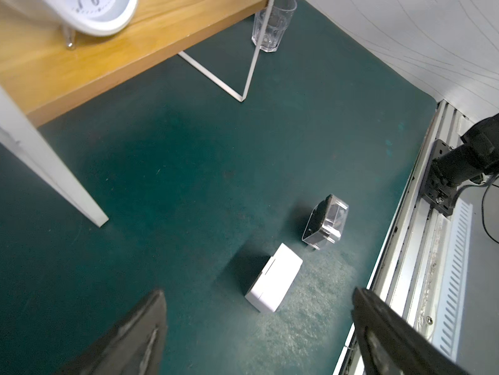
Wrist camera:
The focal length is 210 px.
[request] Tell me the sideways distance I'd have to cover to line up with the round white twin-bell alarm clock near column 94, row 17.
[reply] Best guess: 10.1cm left.
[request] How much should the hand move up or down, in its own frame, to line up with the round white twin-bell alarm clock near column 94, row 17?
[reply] Shift 11.4cm up.
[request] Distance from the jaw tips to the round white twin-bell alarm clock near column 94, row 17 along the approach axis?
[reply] Looks like 9.0cm.
